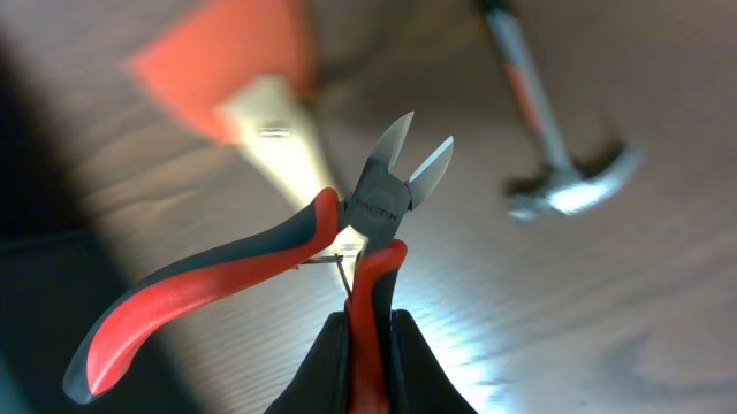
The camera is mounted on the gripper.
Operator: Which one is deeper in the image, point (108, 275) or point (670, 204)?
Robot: point (108, 275)
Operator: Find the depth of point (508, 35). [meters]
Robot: 0.187
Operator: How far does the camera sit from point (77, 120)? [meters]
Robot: 0.228
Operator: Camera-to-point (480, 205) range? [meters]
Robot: 0.200
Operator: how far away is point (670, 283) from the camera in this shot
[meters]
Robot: 0.191
